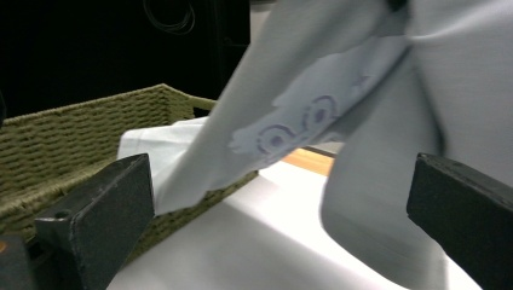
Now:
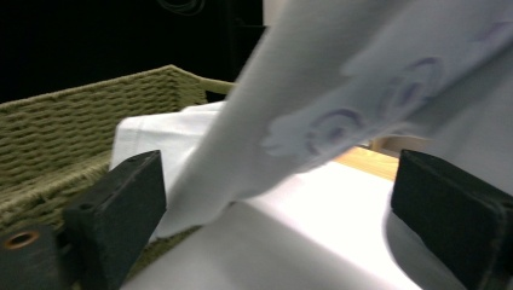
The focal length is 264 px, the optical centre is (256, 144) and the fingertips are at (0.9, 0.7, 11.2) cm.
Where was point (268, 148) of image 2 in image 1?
[233, 148]
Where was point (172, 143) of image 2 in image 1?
[165, 149]
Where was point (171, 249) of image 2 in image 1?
[162, 241]
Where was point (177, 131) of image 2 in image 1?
[169, 139]
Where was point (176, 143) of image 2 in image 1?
[167, 149]
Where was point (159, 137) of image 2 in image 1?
[154, 144]
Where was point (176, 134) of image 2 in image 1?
[168, 142]
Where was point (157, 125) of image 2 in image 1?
[153, 135]
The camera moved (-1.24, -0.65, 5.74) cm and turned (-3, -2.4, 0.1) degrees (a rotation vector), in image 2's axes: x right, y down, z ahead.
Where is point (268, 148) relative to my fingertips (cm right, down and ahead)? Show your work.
Same point in image 1: (233, 148)
Lens distortion: small
With the camera's turn undone = (233, 148) rotated by (3, 2.4, -0.1) degrees = (244, 134)
Parallax in x = 244 - 268 = -24 px
Pixels from centre = 244 - 256 = -12 px
Depth = (focal length * move right - pixels from centre * move ahead) / parallax = (264 * (-1.24) - (-12) * 5.74) / (-24) = (-327.36 - (-68.88)) / (-24) = -258.48 / (-24) = 10.8 cm
Right of the camera = (x - centre x) * depth / focal length = (268 - 256) * 10.8 / 264 = 0.5 cm
Down from the camera = (y - centre y) * depth / focal length = (148 - 144) * 10.8 / 264 = 0.2 cm
Offset = (right, down, depth) - fingertips = (0.5, 0.2, 10.8) - (0.9, 0.7, 11.2) = (-0.4, -0.5, -0.4) cm
Between the fingers? yes
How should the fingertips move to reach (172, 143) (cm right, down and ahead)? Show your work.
Same point in image 1: (165, 149)
Lens distortion: small
With the camera's turn undone = (165, 149) rotated by (3, 2.4, -0.1) degrees = (177, 135)
Parallax in y = 135 - 143 = -8 px, too small to triangulate
Depth ≈ 20.2 cm
Right of the camera = (x - centre x) * depth / focal length = (172 - 256) * 20.2 / 264 = -6.4 cm
Down from the camera = (y - centre y) * depth / focal length = (143 - 144) * 20.2 / 264 = -0.1 cm
Offset = (right, down, depth) - fingertips = (-6.4, -0.1, 20.2) - (0.9, 0.7, 11.2) = (-7.3, -0.8, 9.0) cm
Between the fingers? no
